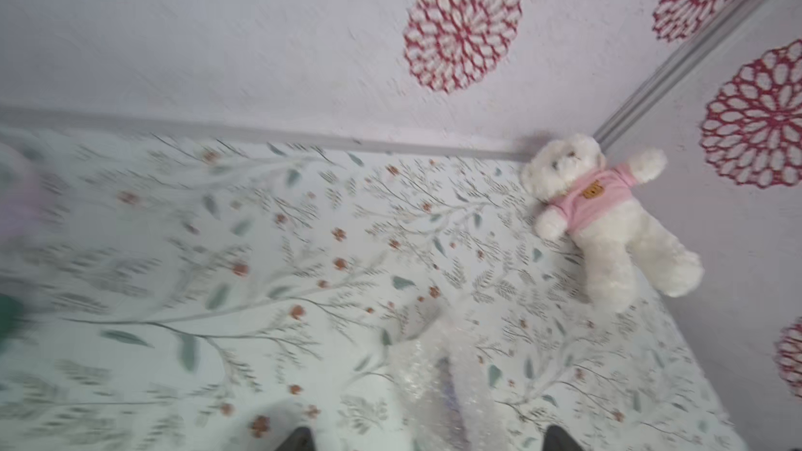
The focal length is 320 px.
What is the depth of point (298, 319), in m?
0.332
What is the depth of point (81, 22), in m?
0.291
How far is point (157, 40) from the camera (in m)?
0.321
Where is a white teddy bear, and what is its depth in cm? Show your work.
Position in the image: (595, 210)
Opposite edges: (580, 134), (635, 298)
Size in pixels = √((635 − 580)² + (298 − 134)²) = 173 px
Real size ≈ 26.7 cm
Depth = focal length × real size ÷ size in pixels = 320 × 26.7 ÷ 173 = 49.4 cm
